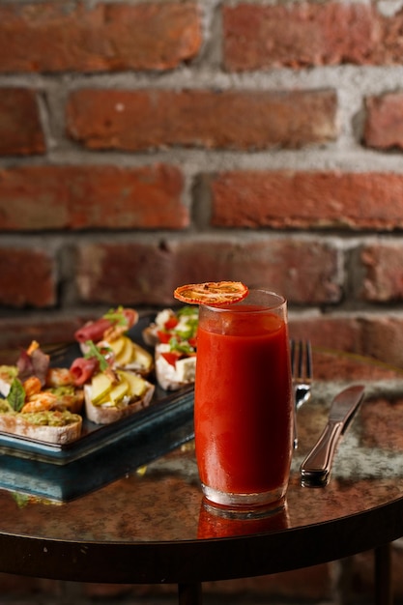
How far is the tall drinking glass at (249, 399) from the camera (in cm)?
90.9
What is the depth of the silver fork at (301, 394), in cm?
111.3
